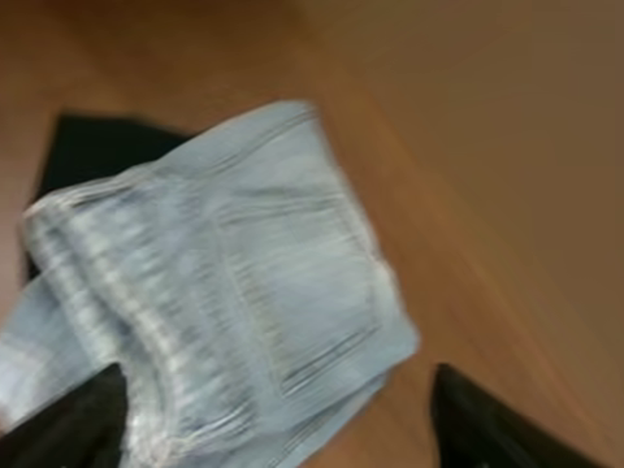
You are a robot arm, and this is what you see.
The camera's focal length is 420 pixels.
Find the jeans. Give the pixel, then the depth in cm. 243,286, 30 cm
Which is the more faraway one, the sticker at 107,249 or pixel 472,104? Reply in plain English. I don't see the sticker anywhere in the frame.
